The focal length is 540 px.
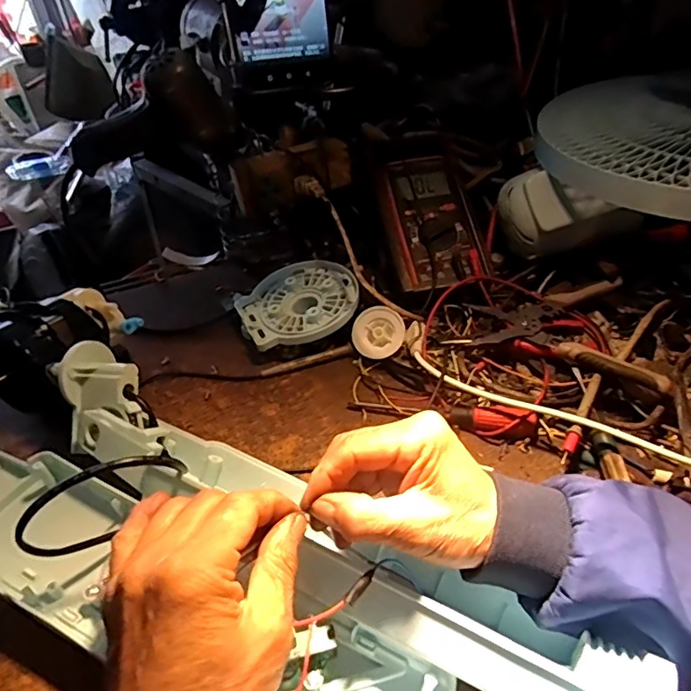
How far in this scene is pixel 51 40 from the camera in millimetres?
1926

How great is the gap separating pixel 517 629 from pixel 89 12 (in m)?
2.496

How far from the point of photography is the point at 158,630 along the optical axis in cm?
23.1

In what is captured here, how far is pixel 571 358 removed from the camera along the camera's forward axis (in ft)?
1.597

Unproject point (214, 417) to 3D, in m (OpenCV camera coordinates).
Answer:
(-0.116, 0.065, 0.490)

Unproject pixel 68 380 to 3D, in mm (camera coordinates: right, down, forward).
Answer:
(-206, 27, 418)

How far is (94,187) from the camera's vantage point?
1.726 meters

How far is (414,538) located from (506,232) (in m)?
0.452

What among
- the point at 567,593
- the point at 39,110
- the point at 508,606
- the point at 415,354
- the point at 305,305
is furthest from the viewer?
the point at 39,110

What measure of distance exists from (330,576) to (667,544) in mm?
199

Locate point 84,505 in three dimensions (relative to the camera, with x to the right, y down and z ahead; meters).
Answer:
(-0.186, 0.115, 0.400)

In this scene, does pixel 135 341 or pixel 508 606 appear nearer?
pixel 508 606

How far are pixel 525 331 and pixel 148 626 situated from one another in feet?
1.321

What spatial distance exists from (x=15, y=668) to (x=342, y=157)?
1.746ft

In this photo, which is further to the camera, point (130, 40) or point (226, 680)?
point (130, 40)

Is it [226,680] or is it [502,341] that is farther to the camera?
[502,341]

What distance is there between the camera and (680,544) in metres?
0.302

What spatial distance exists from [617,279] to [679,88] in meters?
0.319

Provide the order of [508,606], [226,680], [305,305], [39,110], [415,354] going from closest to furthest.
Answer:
[226,680]
[508,606]
[415,354]
[305,305]
[39,110]

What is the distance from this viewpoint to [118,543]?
29.7 cm

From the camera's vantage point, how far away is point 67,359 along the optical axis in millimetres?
420

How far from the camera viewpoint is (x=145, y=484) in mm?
376

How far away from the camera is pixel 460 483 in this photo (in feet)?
0.970
